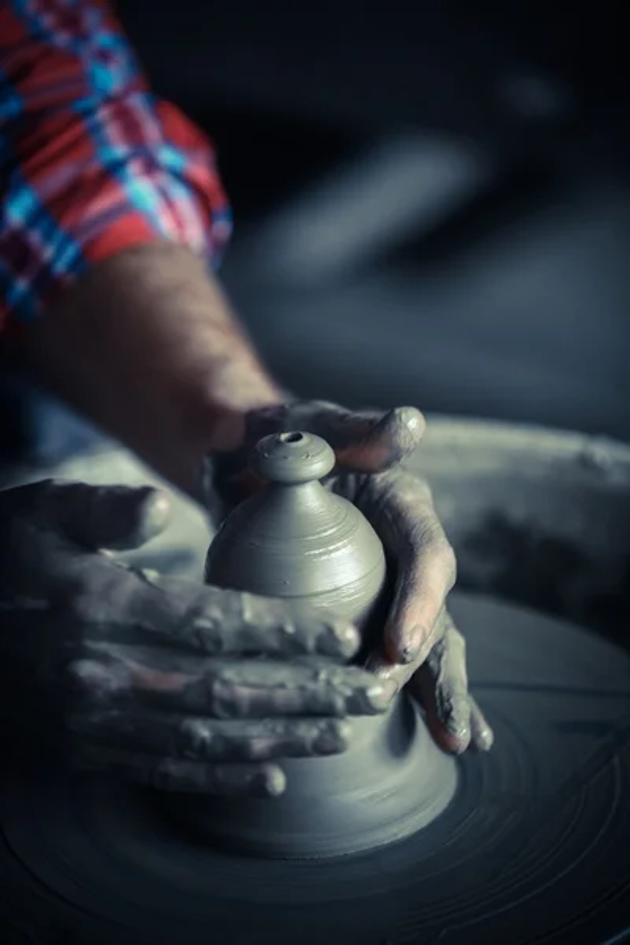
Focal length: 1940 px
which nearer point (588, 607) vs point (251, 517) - Point (251, 517).
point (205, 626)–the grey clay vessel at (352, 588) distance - 6.2 cm.
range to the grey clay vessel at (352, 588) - 72.5 cm.
